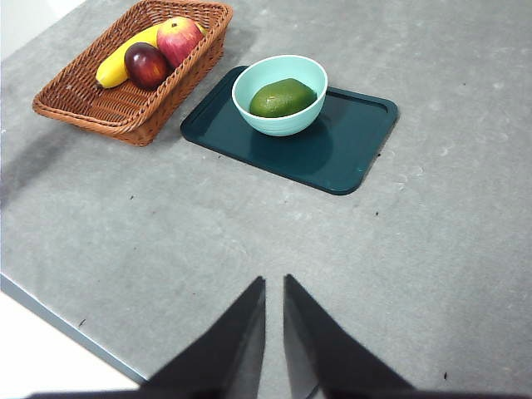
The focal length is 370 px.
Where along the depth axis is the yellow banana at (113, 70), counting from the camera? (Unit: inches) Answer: About 22.2 inches
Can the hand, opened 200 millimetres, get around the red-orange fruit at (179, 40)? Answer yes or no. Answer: Yes
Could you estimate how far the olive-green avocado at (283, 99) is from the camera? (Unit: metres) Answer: About 0.466 metres
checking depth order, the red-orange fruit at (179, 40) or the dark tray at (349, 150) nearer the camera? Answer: The dark tray
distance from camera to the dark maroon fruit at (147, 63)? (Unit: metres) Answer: About 0.539 metres
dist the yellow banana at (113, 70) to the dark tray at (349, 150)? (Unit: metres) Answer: About 0.373 metres
